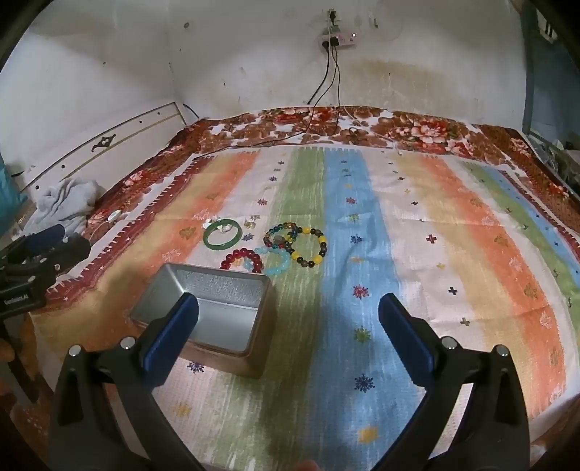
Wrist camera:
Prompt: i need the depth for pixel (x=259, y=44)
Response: 82.8 centimeters.

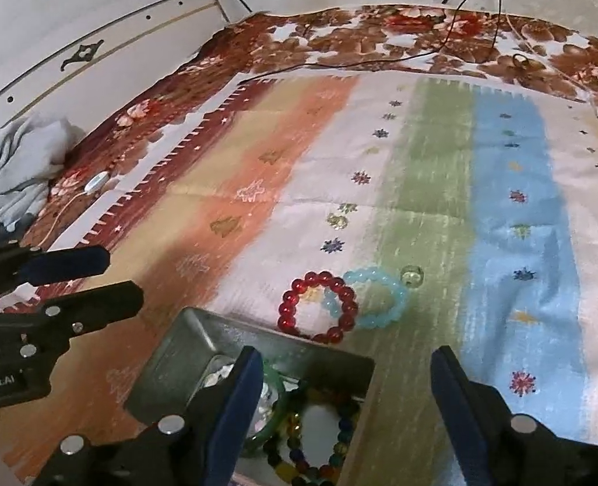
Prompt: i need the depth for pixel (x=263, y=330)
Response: 21.9 centimeters.

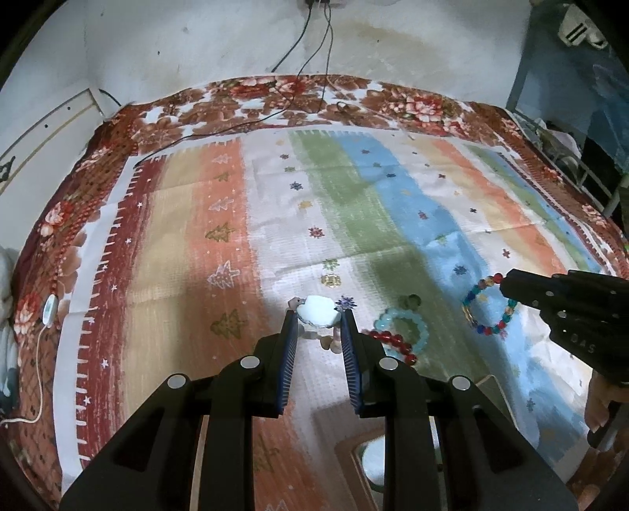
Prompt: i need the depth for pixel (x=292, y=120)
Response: 58.6 centimeters.

